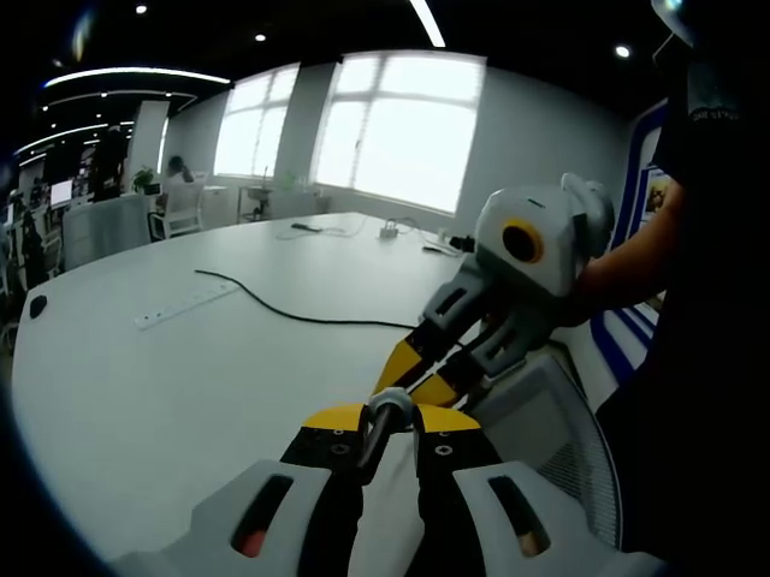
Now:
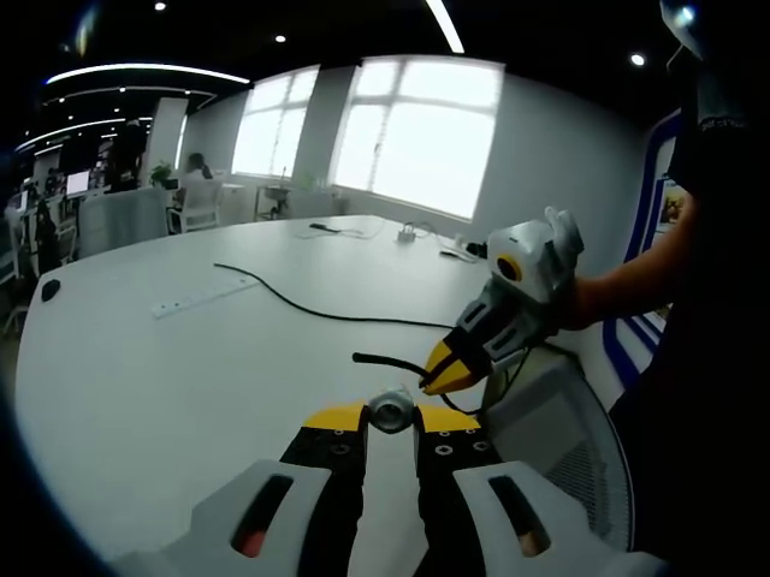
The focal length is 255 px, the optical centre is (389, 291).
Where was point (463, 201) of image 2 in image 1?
[445, 195]
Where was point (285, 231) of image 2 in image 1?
[268, 232]
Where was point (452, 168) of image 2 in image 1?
[434, 163]
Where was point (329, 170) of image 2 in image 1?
[310, 168]
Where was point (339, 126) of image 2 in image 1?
[320, 124]
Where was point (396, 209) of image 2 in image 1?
[378, 206]
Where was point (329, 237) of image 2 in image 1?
[311, 237]
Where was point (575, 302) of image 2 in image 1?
moved
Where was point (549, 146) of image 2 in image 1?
[531, 138]
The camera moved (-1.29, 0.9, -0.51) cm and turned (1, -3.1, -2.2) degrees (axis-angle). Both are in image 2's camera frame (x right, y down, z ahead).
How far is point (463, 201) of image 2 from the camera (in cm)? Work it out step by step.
Same point in image 1: (445, 195)
Lens distortion: too large to triangulate
Depth by eye ≈ 244.5 cm
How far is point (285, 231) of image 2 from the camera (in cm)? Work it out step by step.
Same point in image 1: (268, 232)
Lens distortion: too large to triangulate
Depth by eye ≈ 114.0 cm
